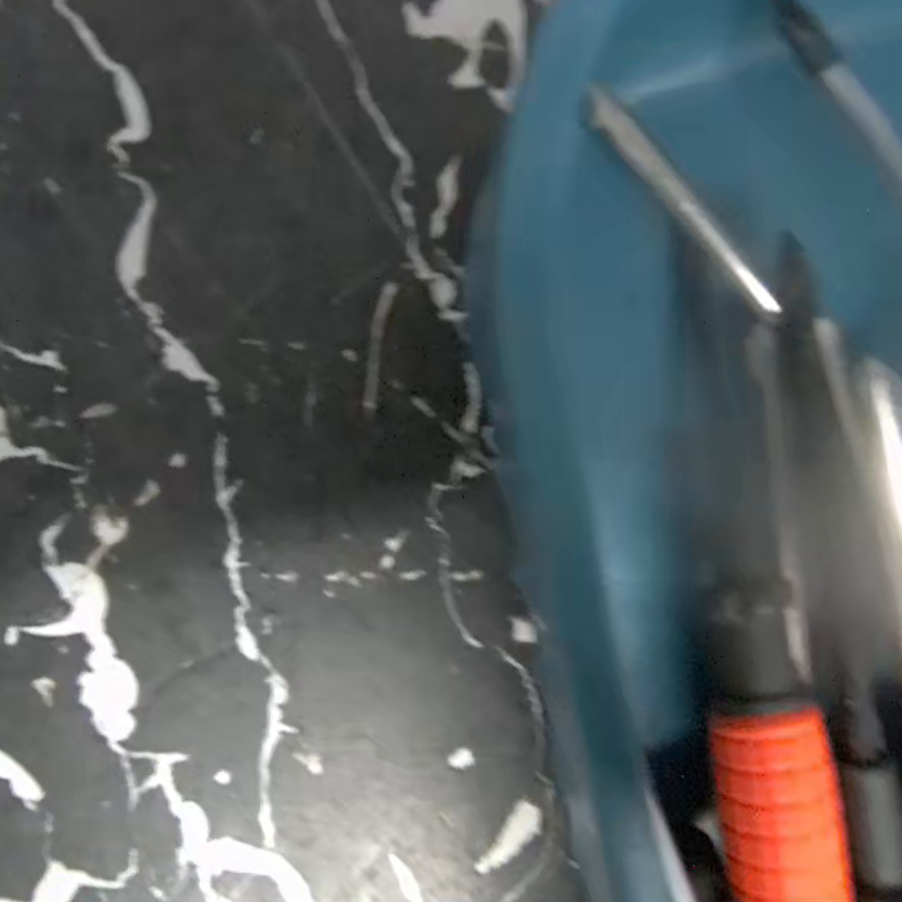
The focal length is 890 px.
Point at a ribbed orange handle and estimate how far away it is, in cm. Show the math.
Pixel: (783, 820)
Edges: (724, 854), (844, 841)
Size in the image = √((844 − 724)² + (854 − 841)²) = 121 px
Physical size ≈ 1.8 cm
Distance = focal length × physical size ÷ size in the image = 890 × 1.8 ÷ 121 = 13.2 cm
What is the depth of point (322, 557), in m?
0.149
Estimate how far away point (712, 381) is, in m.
0.152
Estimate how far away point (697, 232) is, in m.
0.147
